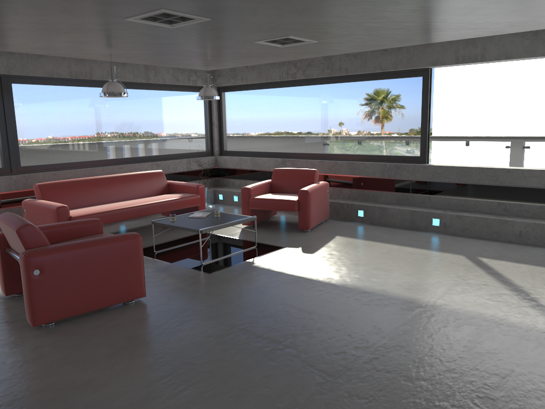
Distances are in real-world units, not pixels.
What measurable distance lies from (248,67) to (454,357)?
741 centimetres

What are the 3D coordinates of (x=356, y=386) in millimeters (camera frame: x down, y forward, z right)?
(1167, 3029, 541)

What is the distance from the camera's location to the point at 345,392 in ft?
9.71

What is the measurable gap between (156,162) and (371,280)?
5.58 m

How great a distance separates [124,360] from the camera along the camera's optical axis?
3.42 metres

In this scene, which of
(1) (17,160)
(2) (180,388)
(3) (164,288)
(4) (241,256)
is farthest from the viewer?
(1) (17,160)

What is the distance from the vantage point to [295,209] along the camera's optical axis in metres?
7.17

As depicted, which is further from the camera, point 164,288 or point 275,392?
point 164,288

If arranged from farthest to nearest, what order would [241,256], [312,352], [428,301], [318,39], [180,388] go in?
[241,256], [318,39], [428,301], [312,352], [180,388]

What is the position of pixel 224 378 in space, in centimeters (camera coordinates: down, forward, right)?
(116, 315, -32)

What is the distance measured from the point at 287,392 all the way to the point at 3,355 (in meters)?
2.18

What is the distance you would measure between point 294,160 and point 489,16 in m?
4.92

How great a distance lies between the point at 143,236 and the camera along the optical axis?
23.6ft

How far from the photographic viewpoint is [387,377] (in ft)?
10.3

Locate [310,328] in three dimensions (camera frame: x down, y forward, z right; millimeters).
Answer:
(1020, 3892, 309)

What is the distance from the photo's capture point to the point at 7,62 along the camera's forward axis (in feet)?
22.8

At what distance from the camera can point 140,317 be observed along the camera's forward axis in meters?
4.19

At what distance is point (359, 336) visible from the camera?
372 cm

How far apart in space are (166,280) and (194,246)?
56.9 inches

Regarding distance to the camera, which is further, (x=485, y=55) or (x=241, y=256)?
(x=485, y=55)

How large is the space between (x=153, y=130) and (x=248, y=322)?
6155 mm

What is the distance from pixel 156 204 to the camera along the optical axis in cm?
721

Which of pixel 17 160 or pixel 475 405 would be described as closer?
pixel 475 405
